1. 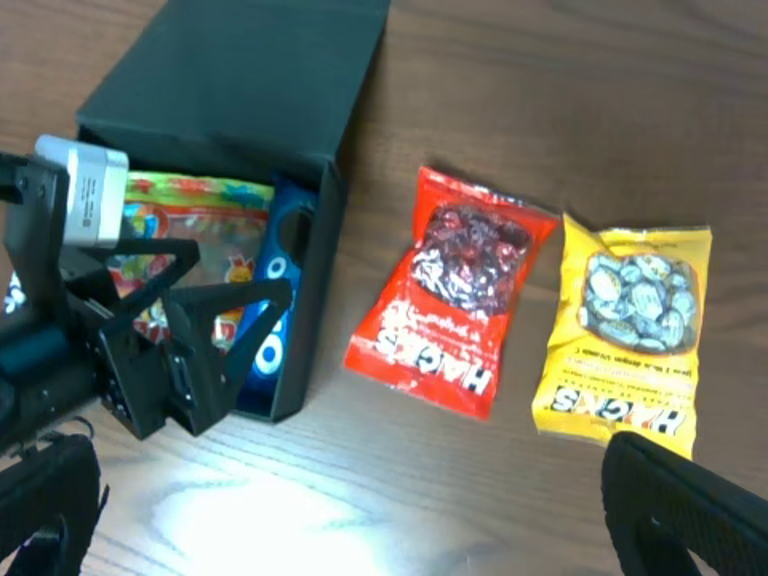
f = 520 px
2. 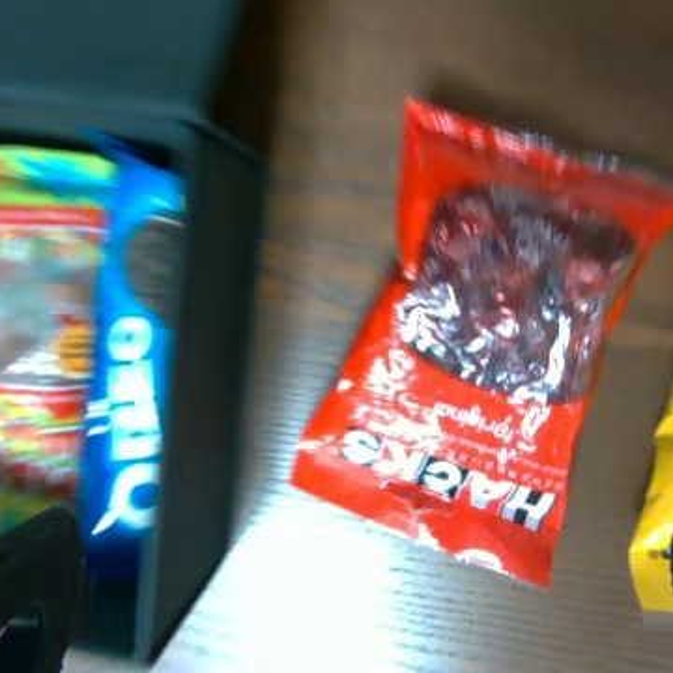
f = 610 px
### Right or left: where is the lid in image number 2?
Left

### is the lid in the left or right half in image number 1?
Left

